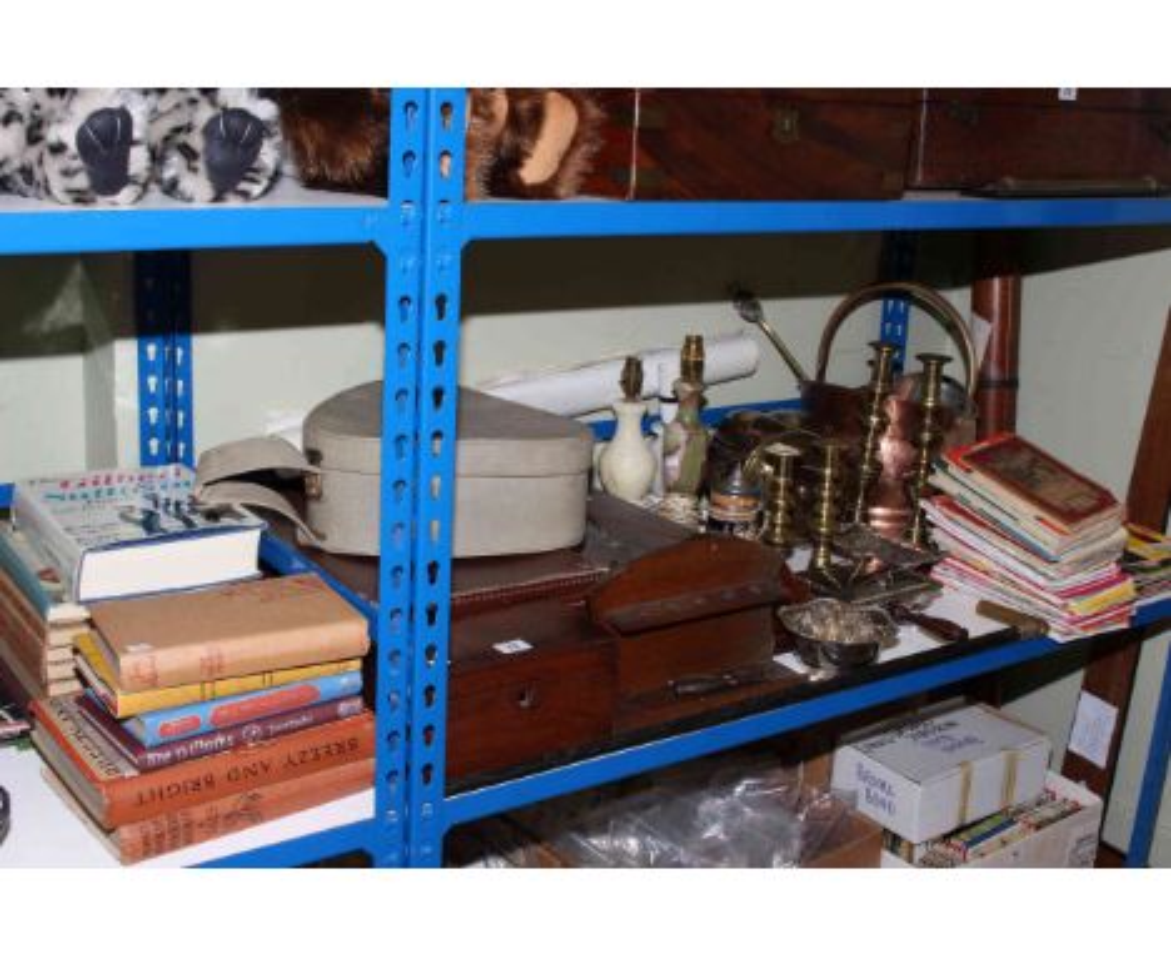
Q: Distance of the leather case from the lens? Report lengths in meters.
A: Approximately 2.04 m
Q: The point at (1064, 611) is how far from the camera? Report lengths in meters.
A: Approximately 2.34 m
Q: Tell me the distance between the yellow book cover near (191, 689) and the leather case near (489, 476). Report lengths in meters.
A: Approximately 0.36 m
Q: Which object, the red book near (188, 777) or the point at (1064, 599), has more distance to the camera?
A: The point at (1064, 599)
Q: For this image, is the yellow book cover near (191, 689) less than 0.9 m away from the camera? Return a boolean.
A: False
